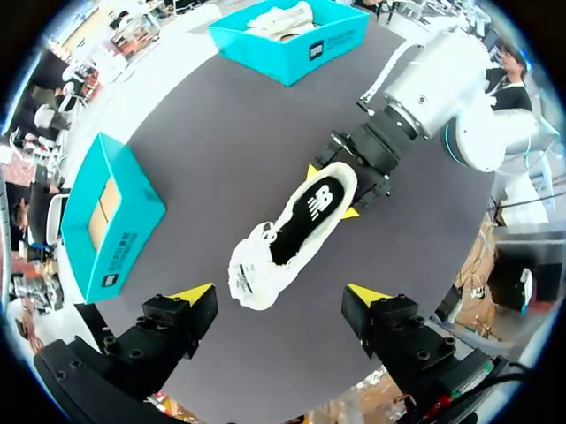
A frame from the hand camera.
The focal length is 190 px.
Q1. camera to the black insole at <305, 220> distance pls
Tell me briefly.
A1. About 31.4 cm from the camera.

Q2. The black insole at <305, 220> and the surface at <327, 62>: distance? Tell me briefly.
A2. 45.0 cm

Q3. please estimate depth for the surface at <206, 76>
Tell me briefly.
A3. It's about 40.9 cm away.

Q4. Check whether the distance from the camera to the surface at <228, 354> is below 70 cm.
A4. Yes

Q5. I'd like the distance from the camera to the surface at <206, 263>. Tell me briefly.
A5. Maybe 36.1 cm.

